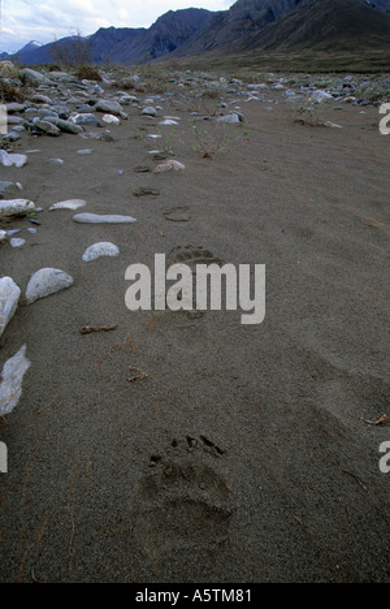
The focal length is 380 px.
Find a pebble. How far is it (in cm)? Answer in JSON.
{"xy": [102, 219], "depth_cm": 140.5}
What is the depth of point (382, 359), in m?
0.89
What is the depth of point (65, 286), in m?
1.08
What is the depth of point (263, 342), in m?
0.93
